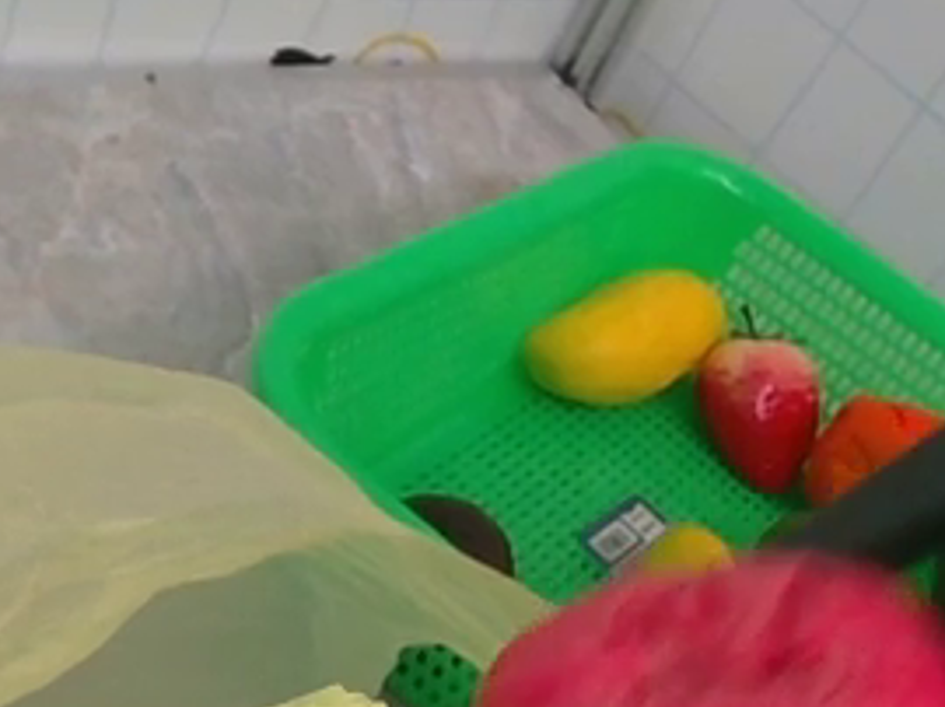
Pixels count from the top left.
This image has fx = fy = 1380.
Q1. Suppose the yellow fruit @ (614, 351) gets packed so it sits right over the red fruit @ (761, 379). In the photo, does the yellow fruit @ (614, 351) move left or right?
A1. Right.

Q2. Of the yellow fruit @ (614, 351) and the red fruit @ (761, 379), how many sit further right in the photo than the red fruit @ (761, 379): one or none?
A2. None.

